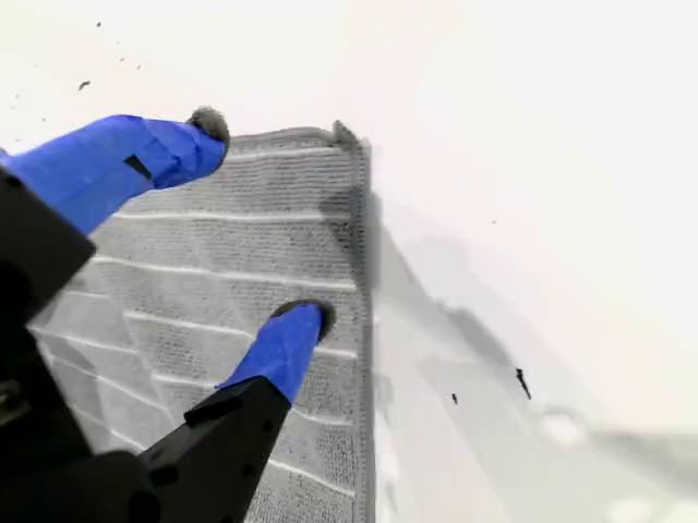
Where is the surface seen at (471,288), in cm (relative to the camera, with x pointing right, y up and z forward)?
(3.5, -0.8, 14.5)

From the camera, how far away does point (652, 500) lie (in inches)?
4.92

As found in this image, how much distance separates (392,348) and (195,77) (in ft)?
0.396

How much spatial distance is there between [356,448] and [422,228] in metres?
0.081

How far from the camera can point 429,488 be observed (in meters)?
0.160

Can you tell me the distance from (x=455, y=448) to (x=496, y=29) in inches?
4.75

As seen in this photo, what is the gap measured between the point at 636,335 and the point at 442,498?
79mm

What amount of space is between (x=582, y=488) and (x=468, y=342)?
4.8cm

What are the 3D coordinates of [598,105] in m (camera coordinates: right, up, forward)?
(0.059, 0.037, 0.119)

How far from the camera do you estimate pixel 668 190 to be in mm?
114

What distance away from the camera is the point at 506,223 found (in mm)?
137

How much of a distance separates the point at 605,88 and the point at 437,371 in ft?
0.296

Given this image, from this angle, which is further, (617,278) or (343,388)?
(343,388)

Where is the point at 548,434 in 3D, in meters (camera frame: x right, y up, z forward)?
(0.054, -0.048, 0.138)

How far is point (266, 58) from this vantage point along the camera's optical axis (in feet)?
0.541

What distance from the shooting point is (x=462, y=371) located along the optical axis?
15.0 centimetres

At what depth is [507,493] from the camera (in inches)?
5.72

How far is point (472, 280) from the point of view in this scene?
145 millimetres

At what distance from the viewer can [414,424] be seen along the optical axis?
161mm
